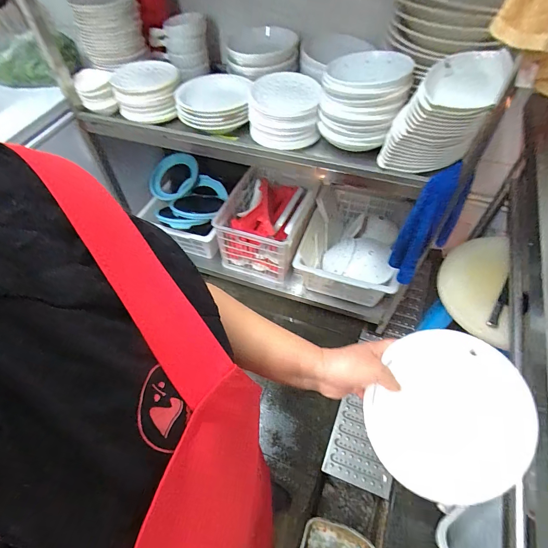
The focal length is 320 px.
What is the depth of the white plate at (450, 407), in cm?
40.4
